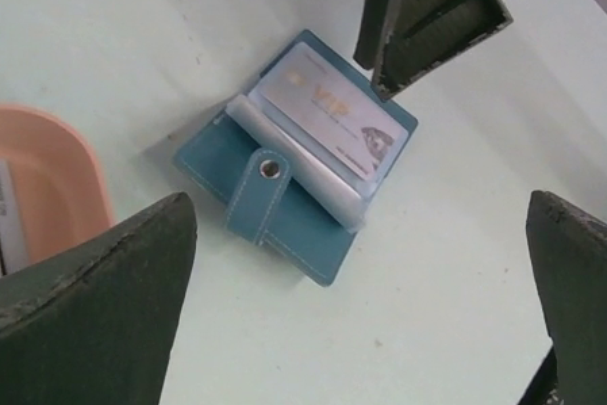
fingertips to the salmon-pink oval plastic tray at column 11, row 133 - 18.9 centimetres
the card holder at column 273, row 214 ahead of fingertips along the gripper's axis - 7.8 centimetres
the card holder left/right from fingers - left by 4.6 centimetres
